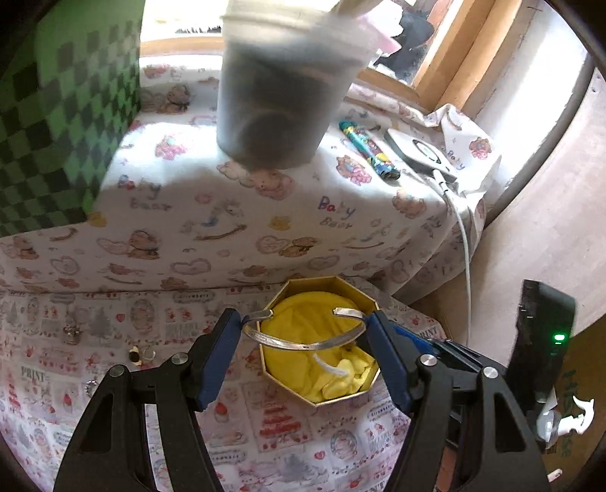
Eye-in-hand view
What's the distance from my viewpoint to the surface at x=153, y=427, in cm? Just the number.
13.4
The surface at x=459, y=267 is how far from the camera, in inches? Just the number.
11.4
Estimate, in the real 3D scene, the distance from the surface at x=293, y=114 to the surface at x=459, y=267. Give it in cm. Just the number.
31.2
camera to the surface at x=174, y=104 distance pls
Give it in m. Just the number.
0.152
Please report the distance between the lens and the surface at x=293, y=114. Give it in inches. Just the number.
4.5
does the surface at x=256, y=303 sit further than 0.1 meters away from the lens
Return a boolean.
true
